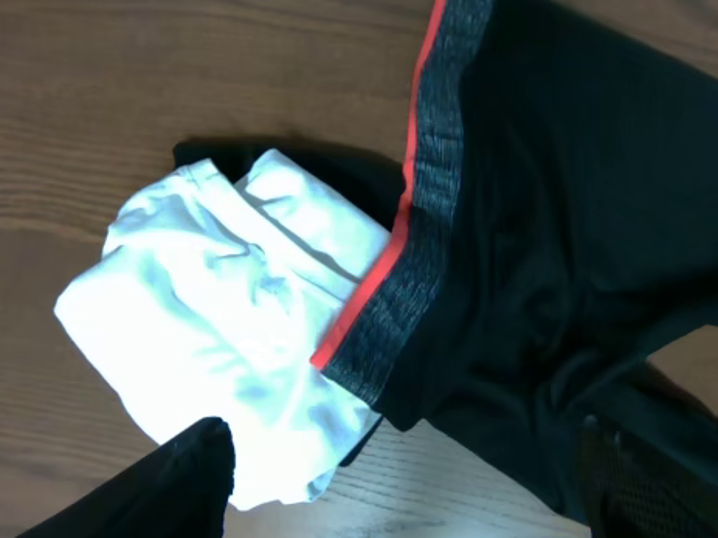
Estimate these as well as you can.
- the white garment at (200,312) z-depth: 12.8 inches
- the white garment at (200,312) side relative to gripper (left/right): left
